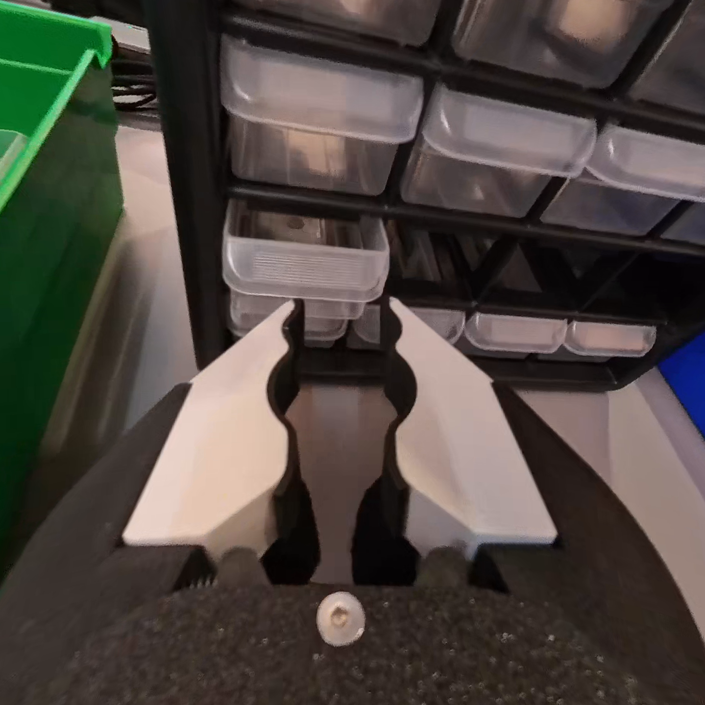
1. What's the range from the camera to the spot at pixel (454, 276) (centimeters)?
roughly 20.1cm
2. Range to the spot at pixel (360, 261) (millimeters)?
roughly 132mm
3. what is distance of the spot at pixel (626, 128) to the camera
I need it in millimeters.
roughly 127mm
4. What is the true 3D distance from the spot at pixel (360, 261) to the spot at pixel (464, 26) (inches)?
roughly 2.7in
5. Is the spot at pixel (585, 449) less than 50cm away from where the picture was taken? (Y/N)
Y
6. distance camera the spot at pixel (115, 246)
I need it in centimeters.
roughly 25.0cm
